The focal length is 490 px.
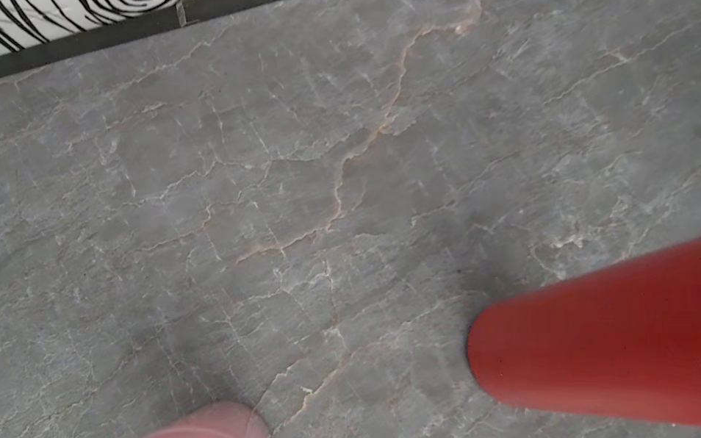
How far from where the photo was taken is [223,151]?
0.345 m

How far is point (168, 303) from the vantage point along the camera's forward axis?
30.9 cm

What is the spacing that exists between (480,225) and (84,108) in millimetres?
291

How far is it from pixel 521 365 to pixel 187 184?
229mm

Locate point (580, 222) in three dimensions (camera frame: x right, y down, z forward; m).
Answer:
(0.150, 0.004, 0.380)

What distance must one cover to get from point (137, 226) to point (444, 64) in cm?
24.9

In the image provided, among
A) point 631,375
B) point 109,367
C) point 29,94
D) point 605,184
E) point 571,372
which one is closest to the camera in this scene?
point 631,375

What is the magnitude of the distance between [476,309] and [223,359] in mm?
170

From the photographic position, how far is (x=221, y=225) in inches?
13.00

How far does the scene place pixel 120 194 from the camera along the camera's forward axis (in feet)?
1.057

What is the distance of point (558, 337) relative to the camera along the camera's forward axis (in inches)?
9.69

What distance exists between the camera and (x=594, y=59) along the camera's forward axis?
0.417 m

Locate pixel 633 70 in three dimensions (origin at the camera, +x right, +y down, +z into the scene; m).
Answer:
(0.196, -0.097, 0.420)

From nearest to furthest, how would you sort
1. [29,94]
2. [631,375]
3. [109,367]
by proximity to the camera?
[631,375] < [109,367] < [29,94]

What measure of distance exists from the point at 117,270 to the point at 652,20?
427 millimetres

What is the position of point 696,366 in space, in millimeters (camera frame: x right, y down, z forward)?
(105, 44, 179)

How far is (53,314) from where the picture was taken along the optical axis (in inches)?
11.46

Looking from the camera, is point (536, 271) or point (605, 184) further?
point (605, 184)

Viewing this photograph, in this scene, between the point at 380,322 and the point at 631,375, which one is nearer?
the point at 631,375

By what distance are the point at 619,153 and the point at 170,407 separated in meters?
0.350

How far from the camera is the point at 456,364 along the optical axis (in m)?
0.336

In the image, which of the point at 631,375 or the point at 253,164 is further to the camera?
the point at 253,164

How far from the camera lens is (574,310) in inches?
9.43
